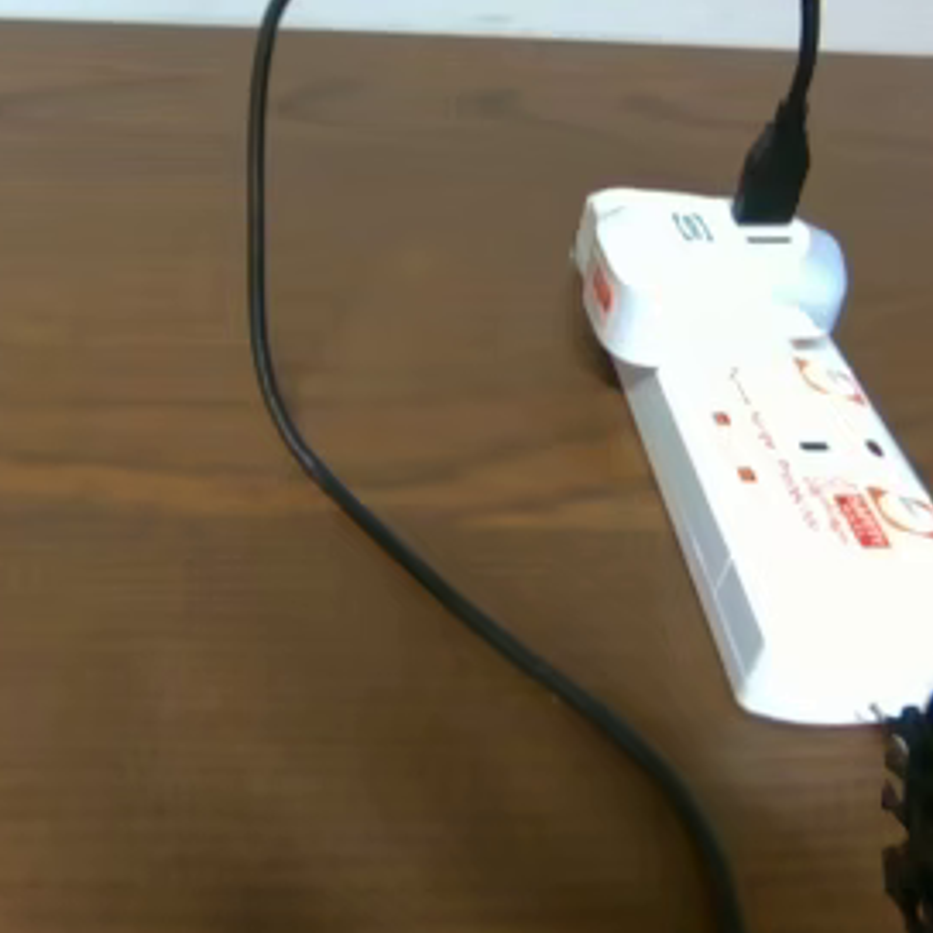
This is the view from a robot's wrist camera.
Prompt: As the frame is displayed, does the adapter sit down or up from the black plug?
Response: down

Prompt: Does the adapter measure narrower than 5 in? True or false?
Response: True.

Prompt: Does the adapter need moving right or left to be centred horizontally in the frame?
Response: left

